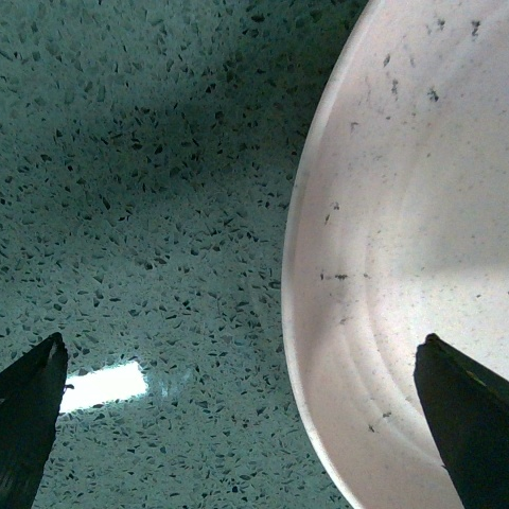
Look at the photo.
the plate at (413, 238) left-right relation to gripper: right
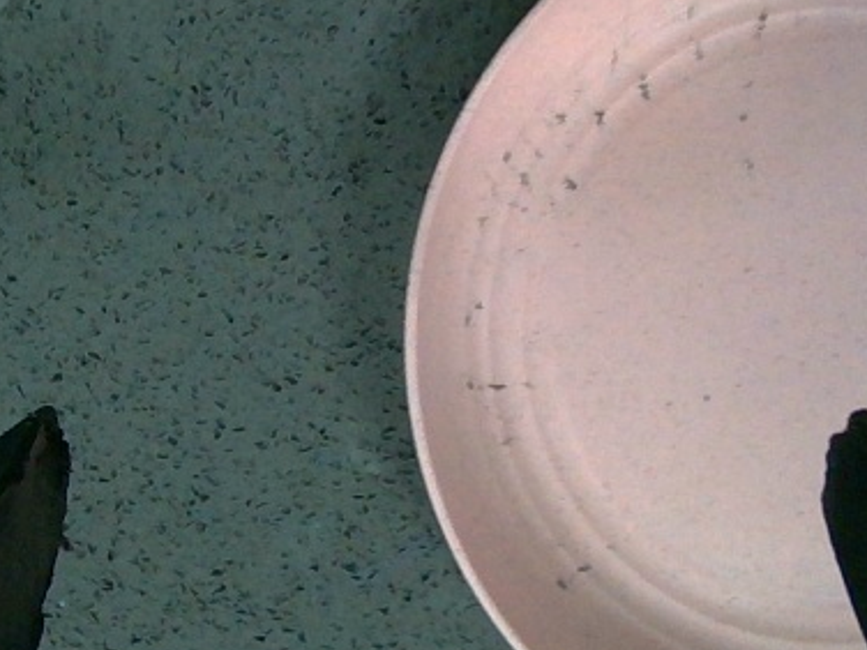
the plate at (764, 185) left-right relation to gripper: right
